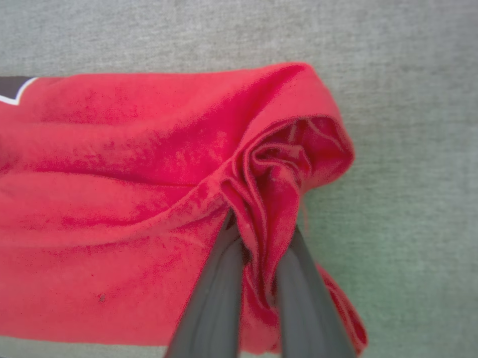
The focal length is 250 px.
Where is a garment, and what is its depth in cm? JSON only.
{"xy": [98, 166], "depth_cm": 10.4}
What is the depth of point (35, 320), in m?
0.127
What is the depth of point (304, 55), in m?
0.096
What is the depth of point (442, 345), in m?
0.096
